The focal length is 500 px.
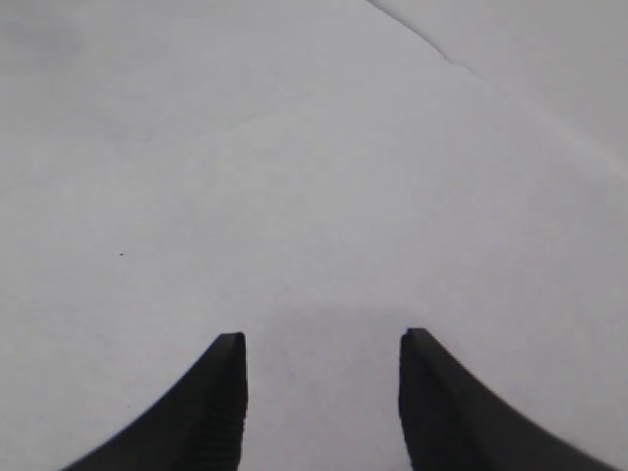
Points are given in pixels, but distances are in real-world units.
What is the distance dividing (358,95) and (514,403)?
0.23 metres

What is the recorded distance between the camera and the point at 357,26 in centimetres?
42.1

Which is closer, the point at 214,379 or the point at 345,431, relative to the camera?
the point at 214,379

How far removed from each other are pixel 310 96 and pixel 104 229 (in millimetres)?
169

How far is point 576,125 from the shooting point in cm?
32.5

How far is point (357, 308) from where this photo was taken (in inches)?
9.46

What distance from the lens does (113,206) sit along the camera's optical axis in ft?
0.90

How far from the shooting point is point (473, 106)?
0.36 meters

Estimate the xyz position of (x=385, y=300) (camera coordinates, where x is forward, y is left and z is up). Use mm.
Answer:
(244, -35, -32)

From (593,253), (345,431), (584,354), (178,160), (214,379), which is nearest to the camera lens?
(214,379)

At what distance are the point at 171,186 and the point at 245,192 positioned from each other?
0.139 feet

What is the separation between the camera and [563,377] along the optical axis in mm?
224

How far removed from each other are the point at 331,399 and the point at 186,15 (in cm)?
34.6

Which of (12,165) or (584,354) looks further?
(12,165)

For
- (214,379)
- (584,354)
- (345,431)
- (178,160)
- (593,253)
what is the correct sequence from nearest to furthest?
(214,379)
(345,431)
(584,354)
(593,253)
(178,160)

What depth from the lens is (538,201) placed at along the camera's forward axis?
0.29 metres

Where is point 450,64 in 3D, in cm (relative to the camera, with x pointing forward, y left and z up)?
(38.7, -10.7, 13.4)

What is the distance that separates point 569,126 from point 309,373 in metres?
0.24

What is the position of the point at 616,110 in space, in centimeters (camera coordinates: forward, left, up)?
(30.4, -18.5, 7.7)

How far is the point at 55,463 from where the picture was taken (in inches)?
7.45

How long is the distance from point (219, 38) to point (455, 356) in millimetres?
305

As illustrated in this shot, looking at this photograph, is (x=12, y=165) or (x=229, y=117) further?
(x=229, y=117)

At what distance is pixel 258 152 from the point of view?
0.31m
